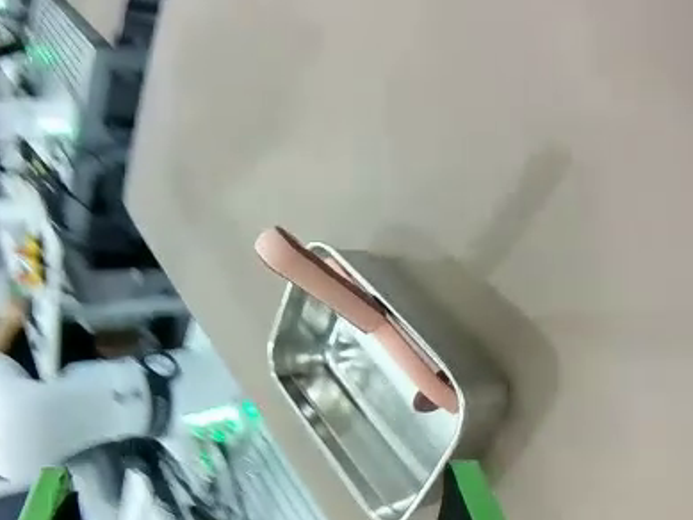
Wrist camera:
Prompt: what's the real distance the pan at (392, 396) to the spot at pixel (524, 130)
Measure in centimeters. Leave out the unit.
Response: 21.5

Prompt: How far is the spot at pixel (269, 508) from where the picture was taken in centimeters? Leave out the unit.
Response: 88.6

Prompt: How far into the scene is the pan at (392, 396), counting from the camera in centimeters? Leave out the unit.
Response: 47.2

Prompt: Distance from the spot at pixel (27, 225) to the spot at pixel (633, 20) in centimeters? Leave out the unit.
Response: 214.6

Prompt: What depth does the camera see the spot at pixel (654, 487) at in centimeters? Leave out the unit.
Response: 30.5

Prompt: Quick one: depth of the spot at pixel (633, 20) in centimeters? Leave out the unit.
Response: 31.3

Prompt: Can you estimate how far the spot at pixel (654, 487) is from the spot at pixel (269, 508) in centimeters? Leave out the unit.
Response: 68.7

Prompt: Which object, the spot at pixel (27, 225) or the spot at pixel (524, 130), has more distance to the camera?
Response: spot at pixel (27, 225)

